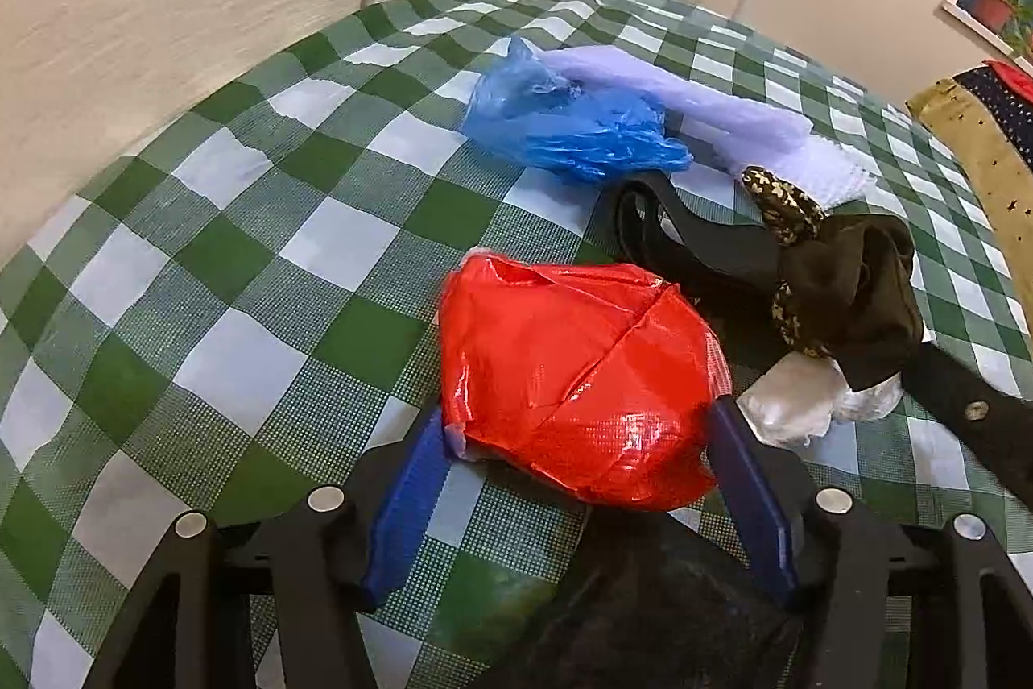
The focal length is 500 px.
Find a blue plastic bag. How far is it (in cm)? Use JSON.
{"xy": [574, 129], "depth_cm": 18.1}
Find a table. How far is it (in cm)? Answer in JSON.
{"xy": [205, 267], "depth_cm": 12.5}
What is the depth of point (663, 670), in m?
0.091
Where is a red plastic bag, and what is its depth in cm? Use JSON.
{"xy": [574, 380], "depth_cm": 11.2}
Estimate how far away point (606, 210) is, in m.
0.197
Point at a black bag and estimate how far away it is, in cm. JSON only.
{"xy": [630, 662], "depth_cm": 9.2}
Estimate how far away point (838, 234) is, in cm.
13.4
